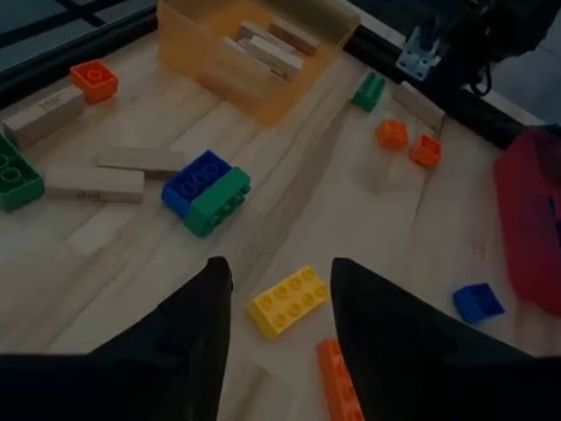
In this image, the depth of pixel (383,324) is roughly 0.077 meters.
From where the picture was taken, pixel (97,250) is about 0.287 meters away.
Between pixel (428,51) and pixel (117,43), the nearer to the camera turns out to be pixel (117,43).
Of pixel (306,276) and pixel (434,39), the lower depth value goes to pixel (306,276).
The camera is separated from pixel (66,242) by 0.281 meters.
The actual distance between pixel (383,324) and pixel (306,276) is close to 0.247 meters.
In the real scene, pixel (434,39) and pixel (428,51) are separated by 0.039 meters, point to point.
